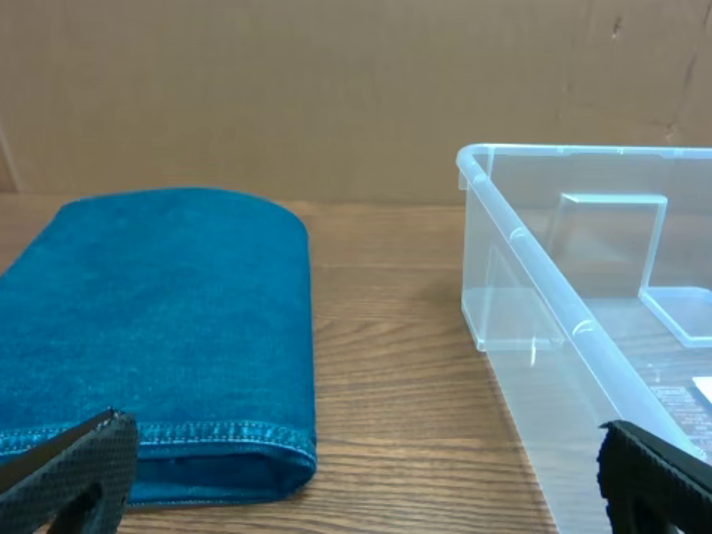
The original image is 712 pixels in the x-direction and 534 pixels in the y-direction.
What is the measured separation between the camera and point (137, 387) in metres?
0.26

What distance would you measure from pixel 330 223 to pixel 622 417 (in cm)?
44.0

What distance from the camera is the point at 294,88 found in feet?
1.83

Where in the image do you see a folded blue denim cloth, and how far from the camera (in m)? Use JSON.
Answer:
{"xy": [129, 341], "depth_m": 0.284}

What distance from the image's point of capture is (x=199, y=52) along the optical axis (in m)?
0.54

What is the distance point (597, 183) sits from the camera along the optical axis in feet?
1.27

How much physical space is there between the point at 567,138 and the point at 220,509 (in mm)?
546

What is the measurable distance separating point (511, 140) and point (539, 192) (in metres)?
0.22

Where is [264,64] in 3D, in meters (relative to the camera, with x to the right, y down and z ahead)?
(-0.103, -0.229, 0.546)

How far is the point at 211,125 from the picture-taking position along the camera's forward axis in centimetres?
58.1

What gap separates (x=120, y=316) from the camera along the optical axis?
30.2 cm

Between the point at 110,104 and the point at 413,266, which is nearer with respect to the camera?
the point at 413,266

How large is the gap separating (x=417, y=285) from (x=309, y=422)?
8.43 inches

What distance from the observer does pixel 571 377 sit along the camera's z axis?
0.20m

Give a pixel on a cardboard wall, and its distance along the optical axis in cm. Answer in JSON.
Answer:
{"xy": [337, 89], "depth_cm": 55.8}

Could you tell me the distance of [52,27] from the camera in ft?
1.75

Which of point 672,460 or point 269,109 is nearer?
point 672,460

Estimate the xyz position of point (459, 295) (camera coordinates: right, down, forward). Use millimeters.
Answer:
(94, 26, 439)

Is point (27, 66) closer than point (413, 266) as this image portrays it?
No
